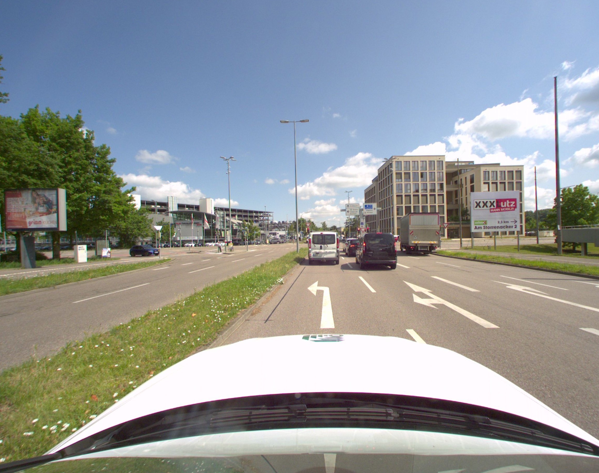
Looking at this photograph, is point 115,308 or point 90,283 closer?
point 115,308

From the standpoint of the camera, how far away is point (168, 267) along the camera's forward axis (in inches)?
706

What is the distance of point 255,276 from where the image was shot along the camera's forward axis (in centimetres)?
870

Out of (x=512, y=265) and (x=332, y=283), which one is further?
(x=512, y=265)

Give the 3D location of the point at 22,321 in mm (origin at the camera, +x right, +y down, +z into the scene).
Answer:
(-5812, 1784, 5845)

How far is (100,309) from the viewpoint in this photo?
6.51m

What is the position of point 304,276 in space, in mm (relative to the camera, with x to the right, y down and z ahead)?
(266, 1635, 10435)

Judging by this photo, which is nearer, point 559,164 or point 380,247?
point 380,247

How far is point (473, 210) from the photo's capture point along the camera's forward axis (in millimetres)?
25385

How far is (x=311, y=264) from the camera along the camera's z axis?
49.0 feet

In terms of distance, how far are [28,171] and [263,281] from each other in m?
24.3

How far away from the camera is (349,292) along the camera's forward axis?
7.10 m

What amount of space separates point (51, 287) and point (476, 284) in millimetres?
15703

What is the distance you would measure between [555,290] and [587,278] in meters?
3.49

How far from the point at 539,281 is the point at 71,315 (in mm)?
13702

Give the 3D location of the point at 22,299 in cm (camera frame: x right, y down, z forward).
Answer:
(-886, 200, 892)

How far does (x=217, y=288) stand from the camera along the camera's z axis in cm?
723

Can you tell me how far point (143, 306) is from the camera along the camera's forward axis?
20.8 feet

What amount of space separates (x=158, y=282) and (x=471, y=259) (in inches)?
720

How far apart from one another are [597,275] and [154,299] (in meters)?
14.7

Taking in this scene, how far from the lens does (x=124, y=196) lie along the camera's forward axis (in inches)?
1329

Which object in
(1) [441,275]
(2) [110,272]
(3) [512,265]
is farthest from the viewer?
(2) [110,272]

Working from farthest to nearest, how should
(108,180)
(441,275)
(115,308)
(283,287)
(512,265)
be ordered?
(108,180), (512,265), (441,275), (283,287), (115,308)
